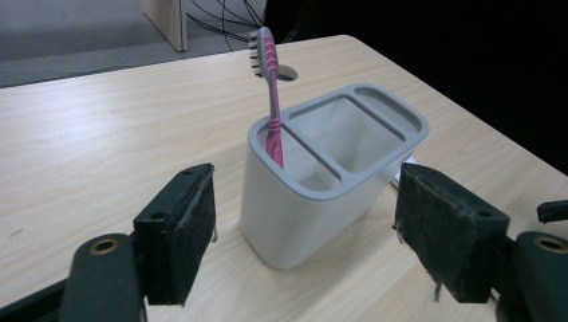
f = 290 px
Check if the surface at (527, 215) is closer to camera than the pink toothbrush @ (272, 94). No
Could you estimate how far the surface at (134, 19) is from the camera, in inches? 69.0 inches
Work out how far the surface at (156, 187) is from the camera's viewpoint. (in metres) 0.277 metres
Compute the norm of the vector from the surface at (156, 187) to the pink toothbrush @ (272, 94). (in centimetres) 16.2 centimetres
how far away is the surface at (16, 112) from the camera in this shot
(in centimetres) 30.4 centimetres
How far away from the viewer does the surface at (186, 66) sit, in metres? 0.428 metres
